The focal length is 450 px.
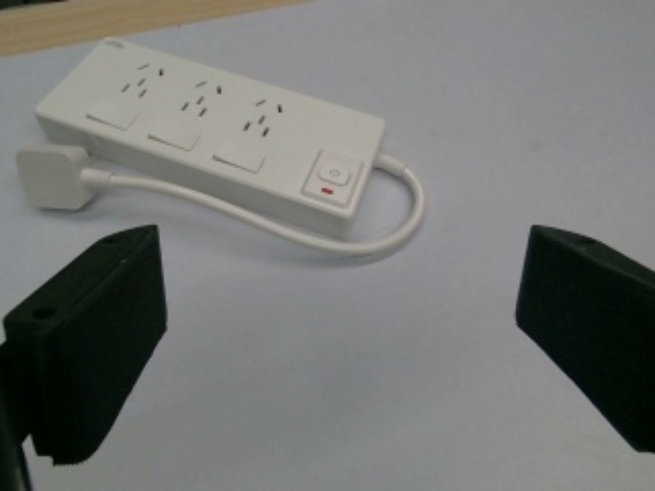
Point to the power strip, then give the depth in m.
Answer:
(213, 127), 0.280 m

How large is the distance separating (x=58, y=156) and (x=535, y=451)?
0.296m

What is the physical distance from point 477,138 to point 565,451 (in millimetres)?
211

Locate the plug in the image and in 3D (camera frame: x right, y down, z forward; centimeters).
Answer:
(52,176), at (-15.8, -3.9, 24.8)

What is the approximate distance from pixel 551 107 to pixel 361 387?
0.273m

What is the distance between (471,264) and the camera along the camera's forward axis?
27.3 centimetres

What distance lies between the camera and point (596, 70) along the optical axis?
0.385 meters

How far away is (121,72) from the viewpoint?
0.299 m

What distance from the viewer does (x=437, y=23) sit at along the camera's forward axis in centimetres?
40.1

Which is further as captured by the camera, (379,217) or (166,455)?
(379,217)

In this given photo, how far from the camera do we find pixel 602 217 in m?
0.301

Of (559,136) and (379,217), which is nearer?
(379,217)

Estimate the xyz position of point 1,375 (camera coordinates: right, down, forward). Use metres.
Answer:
(-0.048, 0.019, 0.063)

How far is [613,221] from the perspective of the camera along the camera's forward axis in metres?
0.300

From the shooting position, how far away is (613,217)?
30.2 cm

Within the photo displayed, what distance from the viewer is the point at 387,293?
0.259m

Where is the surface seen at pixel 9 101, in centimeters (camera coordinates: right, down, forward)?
(-22.8, -10.3, 30.9)

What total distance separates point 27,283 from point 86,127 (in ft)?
0.331

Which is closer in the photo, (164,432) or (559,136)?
(164,432)
